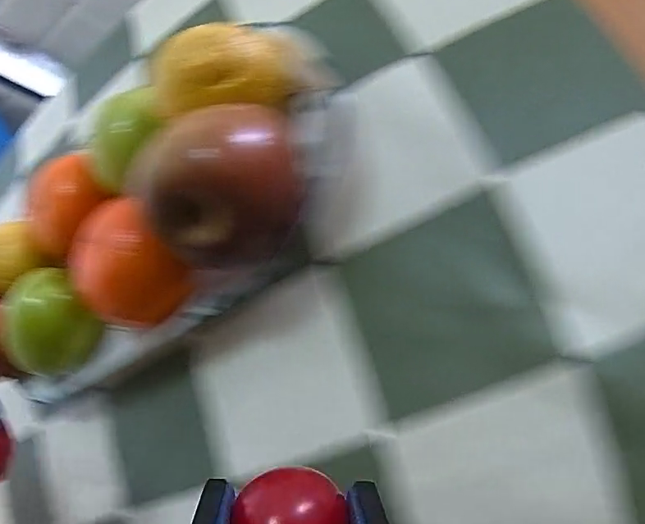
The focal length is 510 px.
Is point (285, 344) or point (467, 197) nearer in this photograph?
point (467, 197)

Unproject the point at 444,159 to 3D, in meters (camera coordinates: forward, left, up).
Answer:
(0.202, -0.050, 0.043)

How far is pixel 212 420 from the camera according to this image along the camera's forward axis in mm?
227

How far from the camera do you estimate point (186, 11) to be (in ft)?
1.060

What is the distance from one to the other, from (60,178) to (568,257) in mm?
247

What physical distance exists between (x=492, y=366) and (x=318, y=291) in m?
0.080

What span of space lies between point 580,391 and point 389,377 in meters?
0.073

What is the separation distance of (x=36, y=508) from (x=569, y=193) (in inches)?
14.81

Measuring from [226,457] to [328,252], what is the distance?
0.105 meters

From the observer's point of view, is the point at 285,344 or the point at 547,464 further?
the point at 285,344

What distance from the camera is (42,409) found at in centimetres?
30.3

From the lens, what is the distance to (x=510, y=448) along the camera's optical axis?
161 mm

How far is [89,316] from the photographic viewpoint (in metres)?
0.238

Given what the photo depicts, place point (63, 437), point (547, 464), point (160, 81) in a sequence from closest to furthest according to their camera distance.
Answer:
point (547, 464) → point (160, 81) → point (63, 437)

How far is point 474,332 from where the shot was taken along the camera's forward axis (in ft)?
0.587

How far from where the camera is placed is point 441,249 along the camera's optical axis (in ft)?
0.634

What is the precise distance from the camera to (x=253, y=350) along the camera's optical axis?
0.224 m

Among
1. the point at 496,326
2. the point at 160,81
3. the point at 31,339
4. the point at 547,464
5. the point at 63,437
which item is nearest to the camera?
the point at 547,464

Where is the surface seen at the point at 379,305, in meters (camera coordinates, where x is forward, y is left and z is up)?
(0.200, -0.023, -0.017)

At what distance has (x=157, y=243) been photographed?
0.669 feet

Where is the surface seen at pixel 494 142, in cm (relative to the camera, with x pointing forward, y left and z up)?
(19.3, -6.9, 5.0)

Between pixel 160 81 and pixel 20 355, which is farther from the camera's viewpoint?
pixel 20 355

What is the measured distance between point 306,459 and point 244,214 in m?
0.105
